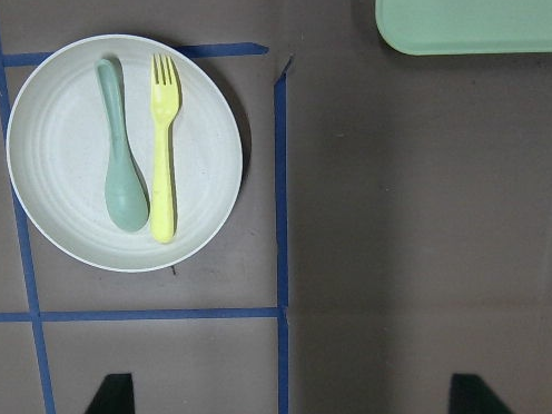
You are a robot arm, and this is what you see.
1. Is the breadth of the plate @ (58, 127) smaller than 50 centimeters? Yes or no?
yes
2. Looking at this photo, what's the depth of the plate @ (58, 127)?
45.5 centimeters
